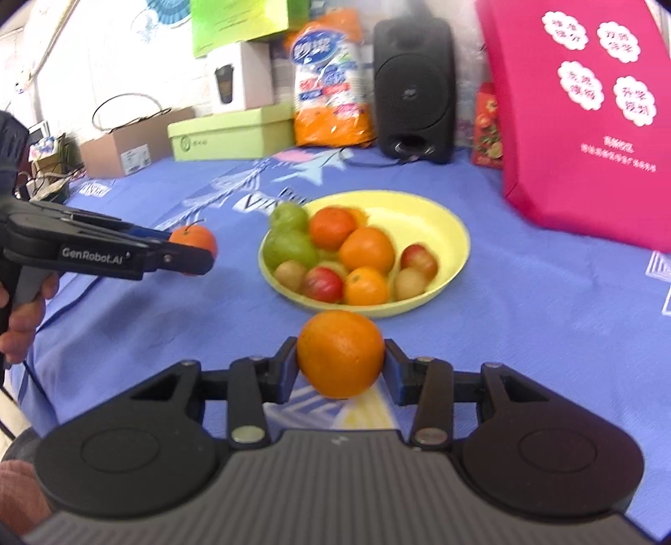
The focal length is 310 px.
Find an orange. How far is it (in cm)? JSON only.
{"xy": [341, 354], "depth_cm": 12.0}
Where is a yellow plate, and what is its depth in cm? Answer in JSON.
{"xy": [445, 218], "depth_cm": 29.0}
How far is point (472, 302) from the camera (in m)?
0.217
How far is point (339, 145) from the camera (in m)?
0.530
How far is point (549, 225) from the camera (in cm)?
28.4
